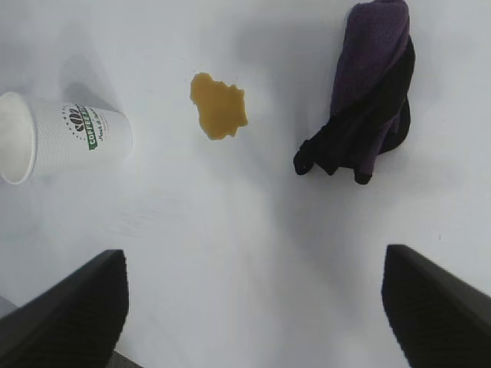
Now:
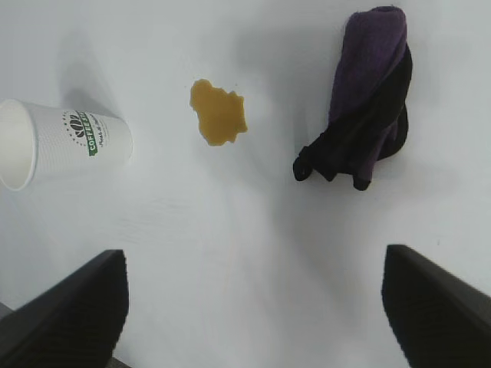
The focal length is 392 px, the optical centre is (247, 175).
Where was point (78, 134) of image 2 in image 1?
[78, 128]
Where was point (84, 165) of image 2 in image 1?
[84, 159]
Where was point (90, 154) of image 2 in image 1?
[90, 148]
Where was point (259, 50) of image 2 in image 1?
[260, 43]
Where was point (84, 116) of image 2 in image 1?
[84, 109]
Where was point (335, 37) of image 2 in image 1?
[337, 30]
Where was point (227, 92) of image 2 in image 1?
[227, 85]
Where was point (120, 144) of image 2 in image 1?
[120, 138]
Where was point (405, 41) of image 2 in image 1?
[407, 33]
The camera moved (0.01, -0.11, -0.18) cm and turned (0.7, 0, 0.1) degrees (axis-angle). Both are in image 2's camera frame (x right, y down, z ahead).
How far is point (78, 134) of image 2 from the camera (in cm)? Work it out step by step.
Same point in image 1: (78, 128)
Lens distortion: small
Corrected for the turn = (78, 128) rotated by (-0.7, 0, -0.1) degrees = (78, 133)
Disparity in y = 133 - 134 = -1 px, too small to triangulate
Depth: about 37.2 cm
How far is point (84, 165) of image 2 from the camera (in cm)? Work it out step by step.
Same point in image 1: (84, 159)
Lens distortion: small
Corrected for the turn = (84, 159) rotated by (-0.7, 0, -0.1) degrees = (84, 164)
Disparity in y = 164 - 165 = -1 px, too small to triangulate
Depth: about 38.5 cm
